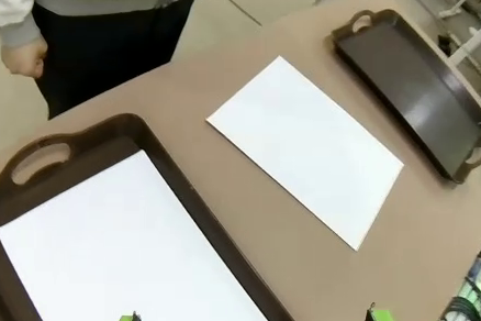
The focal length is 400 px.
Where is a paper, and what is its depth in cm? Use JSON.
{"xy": [280, 119], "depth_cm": 62.0}
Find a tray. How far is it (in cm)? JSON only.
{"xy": [384, 52], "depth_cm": 79.7}
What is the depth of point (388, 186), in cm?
65.7
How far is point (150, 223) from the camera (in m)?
0.484
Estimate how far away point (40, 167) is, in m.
0.454
